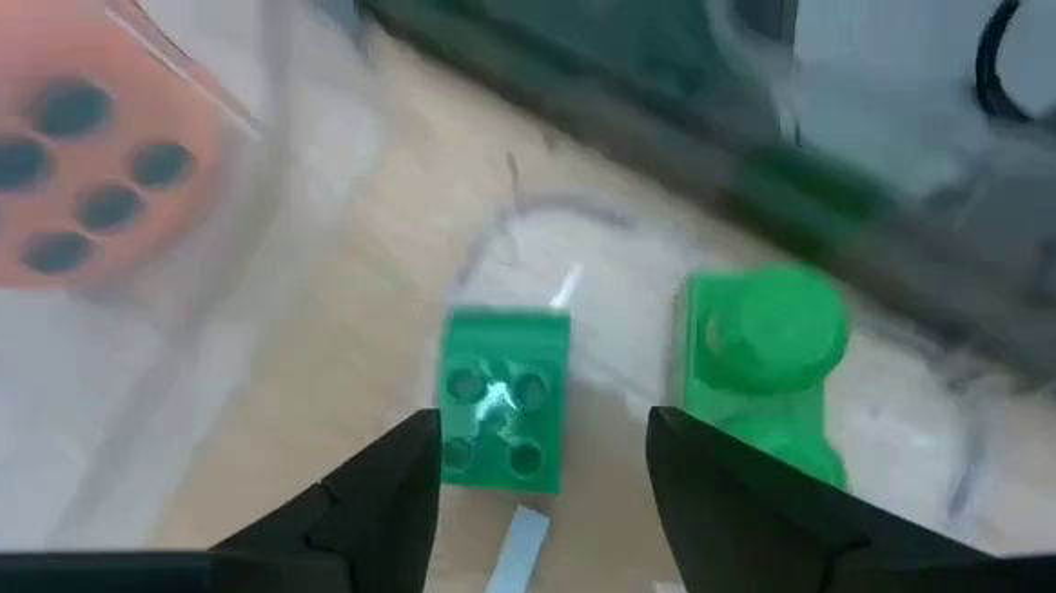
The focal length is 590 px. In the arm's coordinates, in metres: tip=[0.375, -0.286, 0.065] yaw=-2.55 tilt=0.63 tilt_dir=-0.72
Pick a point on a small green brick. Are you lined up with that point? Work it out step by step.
Small green brick: pixel (507, 399)
Spot straight below the gripper: (552, 439)
Offset right in the picture: about -0.011 m
Offset up in the picture: about 0.009 m
Picture right, in the arm's axes = (cos(yaw), sin(yaw)) = (cos(-2.55), sin(-2.55)) = (-0.830, -0.558)
Picture up, in the arm's axes = (-sin(yaw), cos(yaw)) = (0.558, -0.830)
Move = offset right * picture right + offset up * picture up = -0.011 * (-0.830, -0.558) + 0.009 * (0.558, -0.830) = (0.014, -0.001) m
Target = tip + move = (0.375, -0.286) + (0.014, -0.001) = (0.389, -0.287) m
Length of the move = sqrt(0.014^2 + (-0.001)^2) = 0.014 m
Lined up (within 0.02 m)? 0.014 < 0.02, so yes
